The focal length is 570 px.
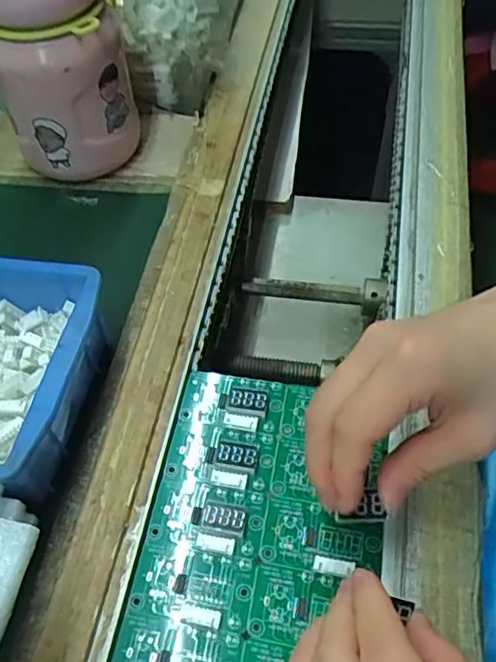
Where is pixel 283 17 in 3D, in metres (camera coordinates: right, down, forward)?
(0.036, -0.322, 0.616)

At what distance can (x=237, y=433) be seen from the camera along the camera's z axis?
1.120 feet

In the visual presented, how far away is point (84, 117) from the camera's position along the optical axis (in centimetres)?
41.9

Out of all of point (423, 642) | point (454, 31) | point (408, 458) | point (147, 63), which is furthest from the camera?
point (454, 31)

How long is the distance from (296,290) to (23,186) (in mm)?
240

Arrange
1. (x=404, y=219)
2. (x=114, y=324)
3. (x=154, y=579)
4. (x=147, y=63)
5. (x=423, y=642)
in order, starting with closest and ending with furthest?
(x=423, y=642) → (x=154, y=579) → (x=114, y=324) → (x=404, y=219) → (x=147, y=63)

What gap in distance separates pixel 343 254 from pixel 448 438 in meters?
0.320

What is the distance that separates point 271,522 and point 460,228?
9.81 inches

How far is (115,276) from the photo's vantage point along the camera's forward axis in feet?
1.301

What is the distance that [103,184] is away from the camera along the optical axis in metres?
0.459

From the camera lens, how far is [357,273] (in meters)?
0.532

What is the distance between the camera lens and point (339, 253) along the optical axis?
0.555 m

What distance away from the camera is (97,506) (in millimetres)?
307

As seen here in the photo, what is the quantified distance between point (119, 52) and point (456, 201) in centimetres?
27.0

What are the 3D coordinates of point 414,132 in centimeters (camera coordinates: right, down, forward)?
(13.5, -16.0, 48.4)

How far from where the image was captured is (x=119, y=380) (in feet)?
1.163

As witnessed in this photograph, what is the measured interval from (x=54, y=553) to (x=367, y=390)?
0.607ft

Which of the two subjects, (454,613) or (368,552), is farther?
(368,552)

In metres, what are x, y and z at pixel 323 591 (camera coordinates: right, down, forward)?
(0.039, 0.135, 0.290)

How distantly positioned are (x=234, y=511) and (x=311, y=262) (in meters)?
0.301

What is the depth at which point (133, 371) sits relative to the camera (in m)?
0.359

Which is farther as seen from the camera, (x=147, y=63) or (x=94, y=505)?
(x=147, y=63)

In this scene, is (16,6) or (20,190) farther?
(20,190)
